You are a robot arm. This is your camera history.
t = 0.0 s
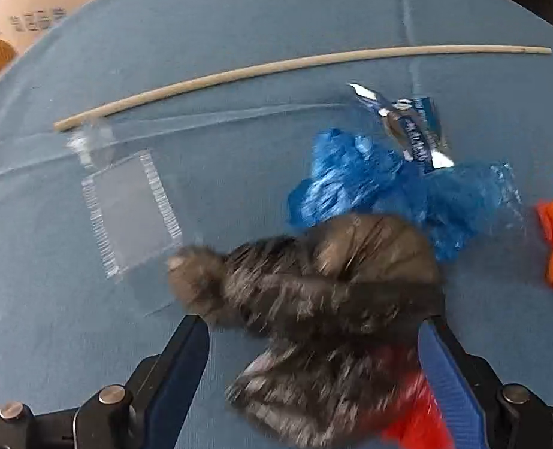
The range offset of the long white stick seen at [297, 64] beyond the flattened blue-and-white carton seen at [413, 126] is 0.06 m.
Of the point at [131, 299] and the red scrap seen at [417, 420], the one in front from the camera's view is the red scrap seen at [417, 420].
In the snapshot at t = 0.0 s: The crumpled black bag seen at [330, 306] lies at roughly 0.13 m from the camera.
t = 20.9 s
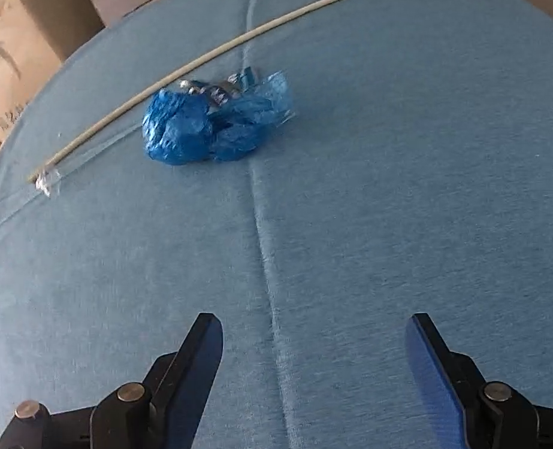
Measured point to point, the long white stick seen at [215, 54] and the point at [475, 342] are 0.40 m apart.
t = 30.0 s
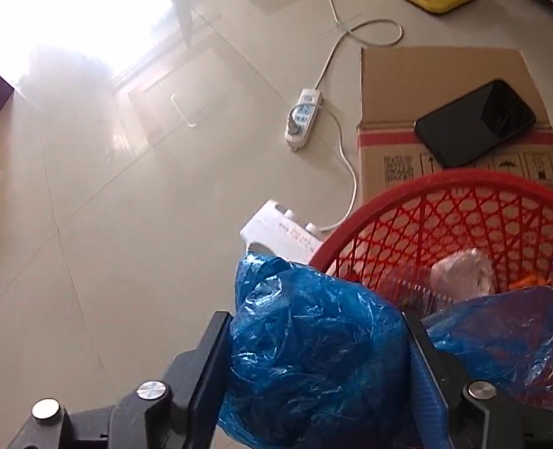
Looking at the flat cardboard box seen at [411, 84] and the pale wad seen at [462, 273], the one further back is the flat cardboard box.
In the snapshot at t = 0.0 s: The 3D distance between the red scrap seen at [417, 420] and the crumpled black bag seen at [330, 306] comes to 0.07 m.
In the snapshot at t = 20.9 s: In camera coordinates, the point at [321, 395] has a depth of 0.21 m.
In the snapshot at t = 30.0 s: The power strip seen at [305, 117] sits 0.85 m from the camera.
